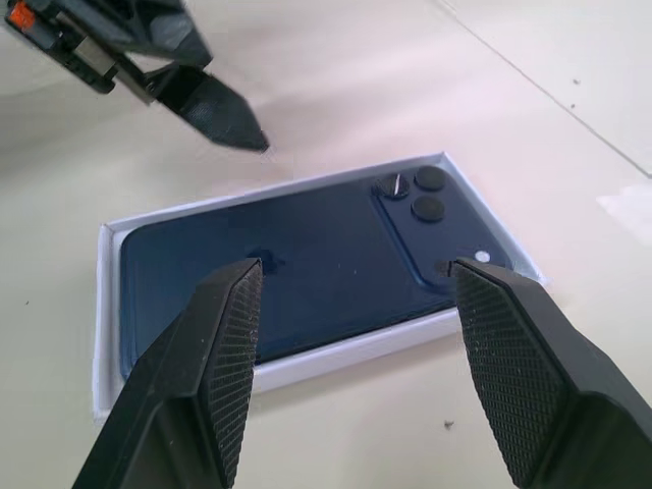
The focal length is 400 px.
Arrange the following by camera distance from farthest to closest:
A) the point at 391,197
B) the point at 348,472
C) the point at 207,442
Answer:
the point at 391,197
the point at 348,472
the point at 207,442

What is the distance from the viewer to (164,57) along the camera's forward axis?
152mm

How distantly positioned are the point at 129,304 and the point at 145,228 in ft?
0.133

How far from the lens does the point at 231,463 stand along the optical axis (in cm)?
7.0

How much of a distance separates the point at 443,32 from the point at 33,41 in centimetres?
31.2

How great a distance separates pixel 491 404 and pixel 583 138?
0.240 m

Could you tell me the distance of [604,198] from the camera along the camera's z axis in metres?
0.218

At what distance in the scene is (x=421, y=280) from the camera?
172 millimetres

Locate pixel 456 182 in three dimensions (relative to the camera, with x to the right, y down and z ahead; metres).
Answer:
(0.073, -0.033, 0.216)

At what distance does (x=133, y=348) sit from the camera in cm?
15.0

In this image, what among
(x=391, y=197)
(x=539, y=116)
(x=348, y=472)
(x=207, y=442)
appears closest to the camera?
(x=207, y=442)

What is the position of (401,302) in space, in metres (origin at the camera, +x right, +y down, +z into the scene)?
(0.033, 0.024, 0.166)

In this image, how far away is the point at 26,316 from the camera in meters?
0.177

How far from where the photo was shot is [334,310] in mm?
163

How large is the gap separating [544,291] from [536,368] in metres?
0.018

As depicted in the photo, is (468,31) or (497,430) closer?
(497,430)

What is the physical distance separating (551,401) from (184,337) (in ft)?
0.193

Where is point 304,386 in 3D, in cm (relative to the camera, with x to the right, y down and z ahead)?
(-0.6, 5.5, 15.4)

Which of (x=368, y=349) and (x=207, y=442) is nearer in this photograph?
(x=207, y=442)

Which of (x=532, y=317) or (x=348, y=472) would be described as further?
(x=348, y=472)

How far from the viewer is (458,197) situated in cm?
20.1

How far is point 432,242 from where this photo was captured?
184mm

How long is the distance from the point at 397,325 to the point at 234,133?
110mm
